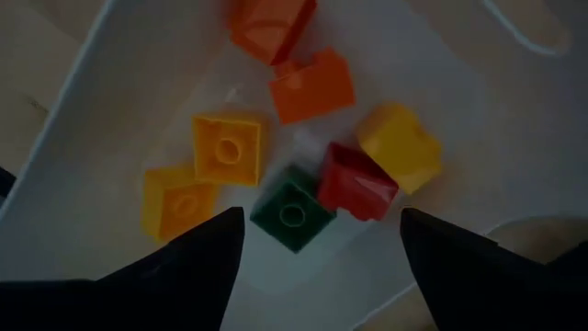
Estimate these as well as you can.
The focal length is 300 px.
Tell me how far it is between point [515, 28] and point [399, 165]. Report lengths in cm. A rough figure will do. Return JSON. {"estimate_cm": 8}
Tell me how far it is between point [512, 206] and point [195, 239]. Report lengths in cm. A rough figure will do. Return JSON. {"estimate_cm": 17}
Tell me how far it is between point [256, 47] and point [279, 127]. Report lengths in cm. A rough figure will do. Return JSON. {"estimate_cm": 5}
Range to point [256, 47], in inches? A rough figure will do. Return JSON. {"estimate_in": 5}
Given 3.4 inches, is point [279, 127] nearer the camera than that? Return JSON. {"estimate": false}
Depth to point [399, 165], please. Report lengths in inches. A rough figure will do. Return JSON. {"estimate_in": 5}
